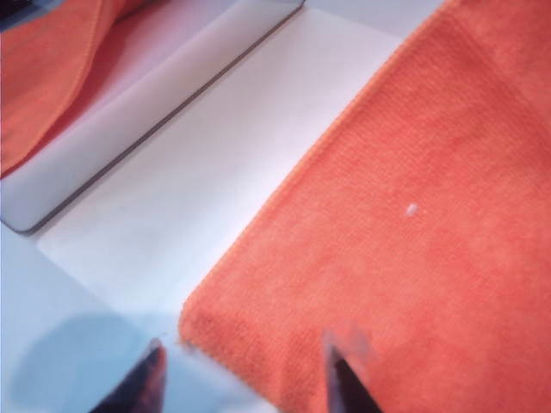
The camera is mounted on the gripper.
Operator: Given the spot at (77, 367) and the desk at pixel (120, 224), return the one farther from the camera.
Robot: The desk at pixel (120, 224).
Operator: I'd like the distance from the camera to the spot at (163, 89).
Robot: ~17.5 cm.
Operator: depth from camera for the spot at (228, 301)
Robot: ~14.9 cm.
